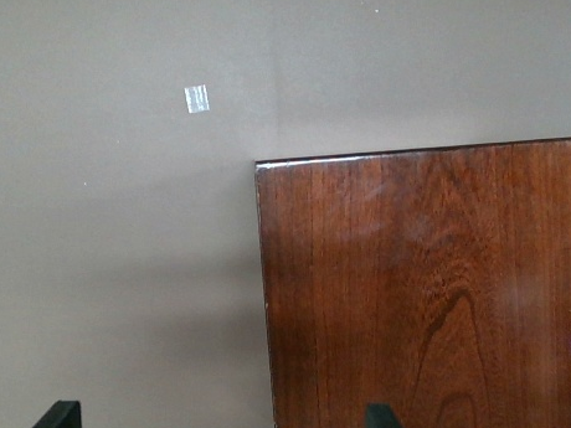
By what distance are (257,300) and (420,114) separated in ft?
0.97

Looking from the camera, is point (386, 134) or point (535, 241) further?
point (386, 134)

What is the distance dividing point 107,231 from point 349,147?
0.31 meters

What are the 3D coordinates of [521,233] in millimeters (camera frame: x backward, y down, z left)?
(-389, 16, -185)

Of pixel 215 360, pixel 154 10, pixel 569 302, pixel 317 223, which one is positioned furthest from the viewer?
pixel 215 360

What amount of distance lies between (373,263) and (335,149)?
0.23 metres

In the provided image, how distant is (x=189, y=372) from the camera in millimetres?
596

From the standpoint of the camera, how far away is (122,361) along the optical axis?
0.59 metres

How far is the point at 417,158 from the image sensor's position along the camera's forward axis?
374 millimetres

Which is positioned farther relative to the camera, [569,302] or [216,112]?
[216,112]

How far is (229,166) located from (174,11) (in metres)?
0.18

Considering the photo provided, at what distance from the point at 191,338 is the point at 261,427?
0.493 ft

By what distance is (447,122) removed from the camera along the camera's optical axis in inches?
23.10

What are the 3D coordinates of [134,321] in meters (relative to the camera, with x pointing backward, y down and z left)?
(-0.583, 0.134, 0.188)

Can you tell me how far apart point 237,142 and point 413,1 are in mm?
257

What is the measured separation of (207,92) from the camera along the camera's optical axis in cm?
55.9

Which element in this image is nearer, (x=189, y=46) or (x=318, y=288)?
(x=318, y=288)

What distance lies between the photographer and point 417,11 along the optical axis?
0.57 metres

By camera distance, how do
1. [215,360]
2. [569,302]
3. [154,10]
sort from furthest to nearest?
[215,360] → [154,10] → [569,302]

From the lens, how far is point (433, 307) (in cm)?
39.0

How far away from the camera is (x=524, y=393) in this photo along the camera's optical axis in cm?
40.6

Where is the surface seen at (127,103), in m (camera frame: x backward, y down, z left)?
(-0.552, -0.128, 0.184)

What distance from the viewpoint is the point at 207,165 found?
569 millimetres
